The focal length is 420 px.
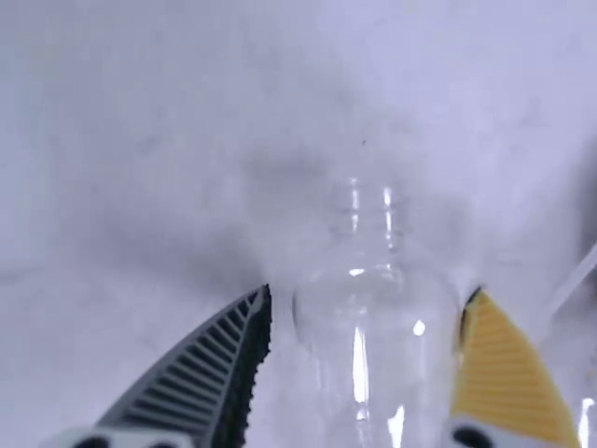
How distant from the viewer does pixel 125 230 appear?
117 millimetres

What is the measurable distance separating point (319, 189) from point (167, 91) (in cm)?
4.8

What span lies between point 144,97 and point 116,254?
0.044 meters

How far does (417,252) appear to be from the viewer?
132 millimetres

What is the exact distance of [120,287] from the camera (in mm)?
122

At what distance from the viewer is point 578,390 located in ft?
0.526

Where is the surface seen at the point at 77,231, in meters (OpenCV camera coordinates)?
(-0.061, 0.001, 0.116)

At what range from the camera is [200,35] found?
0.346 ft

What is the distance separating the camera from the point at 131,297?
4.87 inches

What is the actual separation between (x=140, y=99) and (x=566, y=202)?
13.1 cm

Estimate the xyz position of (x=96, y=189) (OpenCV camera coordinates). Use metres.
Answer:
(-0.054, -0.010, 0.113)

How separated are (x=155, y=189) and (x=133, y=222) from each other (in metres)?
0.011

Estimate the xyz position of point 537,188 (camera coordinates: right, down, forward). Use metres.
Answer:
(0.074, -0.012, 0.132)

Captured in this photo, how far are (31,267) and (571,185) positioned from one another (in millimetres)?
163

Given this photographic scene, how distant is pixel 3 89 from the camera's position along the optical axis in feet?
0.333

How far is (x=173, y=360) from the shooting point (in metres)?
0.096

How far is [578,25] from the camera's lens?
0.393 feet

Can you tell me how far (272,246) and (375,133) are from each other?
44 mm
